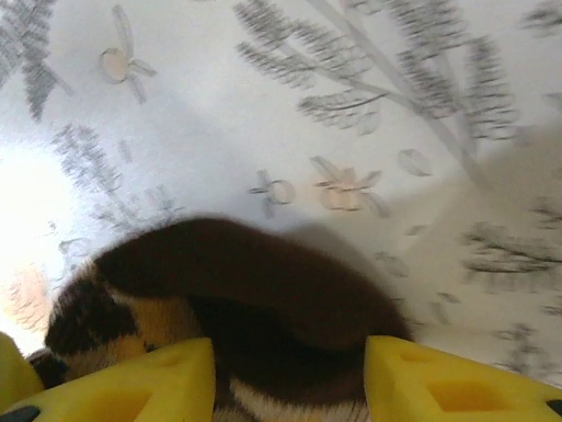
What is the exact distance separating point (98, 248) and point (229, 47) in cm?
7.2

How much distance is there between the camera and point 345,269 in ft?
0.33

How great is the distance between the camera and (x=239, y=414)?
11.6 centimetres

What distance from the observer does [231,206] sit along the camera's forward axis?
105 mm

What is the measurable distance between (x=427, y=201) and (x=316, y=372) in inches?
1.96

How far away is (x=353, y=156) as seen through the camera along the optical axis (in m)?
0.09

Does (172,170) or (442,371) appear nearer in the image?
(442,371)

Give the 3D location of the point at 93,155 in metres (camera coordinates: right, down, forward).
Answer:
(-0.051, -0.015, 0.116)

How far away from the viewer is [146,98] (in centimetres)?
10.4

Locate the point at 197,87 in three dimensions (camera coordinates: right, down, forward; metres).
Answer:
(-0.019, -0.029, 0.098)

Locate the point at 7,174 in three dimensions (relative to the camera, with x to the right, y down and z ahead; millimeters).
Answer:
(-84, -11, 131)

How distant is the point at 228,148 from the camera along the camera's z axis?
0.10 metres

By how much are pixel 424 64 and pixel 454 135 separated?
0.01 m

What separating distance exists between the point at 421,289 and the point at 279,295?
0.03m

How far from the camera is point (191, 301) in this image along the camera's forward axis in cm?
11.2

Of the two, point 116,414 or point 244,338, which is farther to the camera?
point 244,338

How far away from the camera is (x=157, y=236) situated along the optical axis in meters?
0.12

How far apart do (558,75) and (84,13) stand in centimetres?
10.4

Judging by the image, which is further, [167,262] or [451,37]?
[167,262]

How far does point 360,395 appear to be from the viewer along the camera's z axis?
10.5cm

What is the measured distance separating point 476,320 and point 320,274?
35 mm
